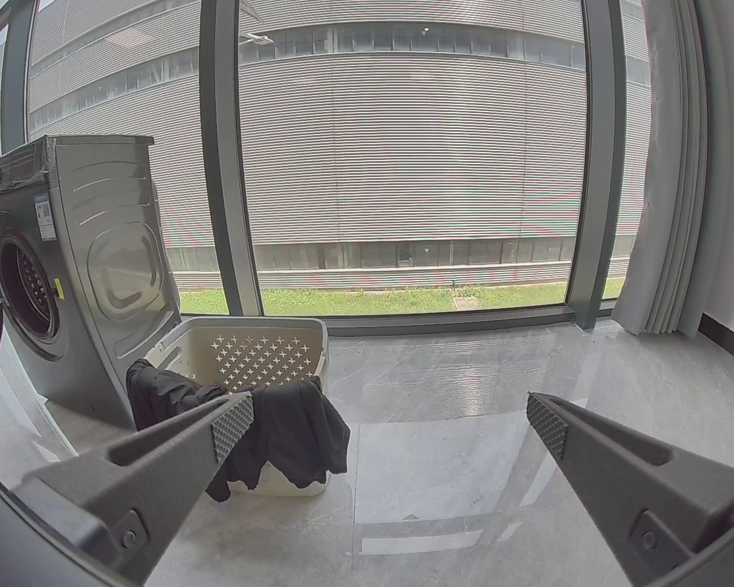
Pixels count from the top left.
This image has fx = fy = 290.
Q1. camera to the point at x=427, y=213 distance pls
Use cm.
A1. approximately 108.8 cm

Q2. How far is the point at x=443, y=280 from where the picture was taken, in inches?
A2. approximately 47.7 in

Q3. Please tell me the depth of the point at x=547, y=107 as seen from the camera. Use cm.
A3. approximately 87.9 cm

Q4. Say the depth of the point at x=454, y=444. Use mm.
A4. approximately 727 mm

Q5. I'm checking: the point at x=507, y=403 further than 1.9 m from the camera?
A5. no

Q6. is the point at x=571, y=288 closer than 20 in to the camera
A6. no

